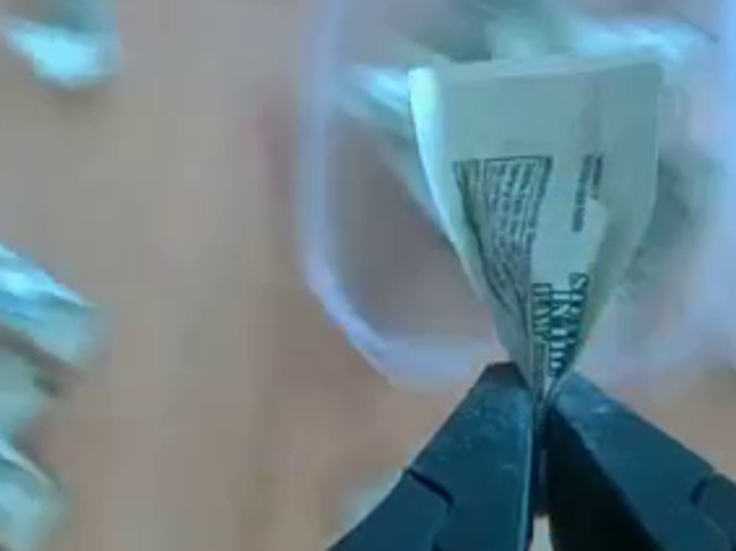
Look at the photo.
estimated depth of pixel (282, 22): 10.3 inches.
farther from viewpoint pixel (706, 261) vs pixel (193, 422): Pixel (193, 422).
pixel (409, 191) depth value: 9.2 inches.
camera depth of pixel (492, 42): 9.2 inches.
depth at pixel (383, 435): 8.6 inches.
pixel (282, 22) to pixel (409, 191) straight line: 2.9 inches.
